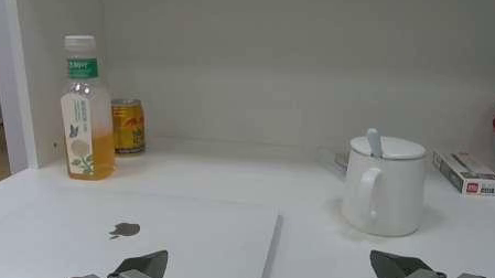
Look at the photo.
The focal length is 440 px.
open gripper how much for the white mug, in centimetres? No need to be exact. 8 centimetres
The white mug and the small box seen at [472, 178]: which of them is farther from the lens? the small box
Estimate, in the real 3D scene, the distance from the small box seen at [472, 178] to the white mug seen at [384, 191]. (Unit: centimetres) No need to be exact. 22 centimetres
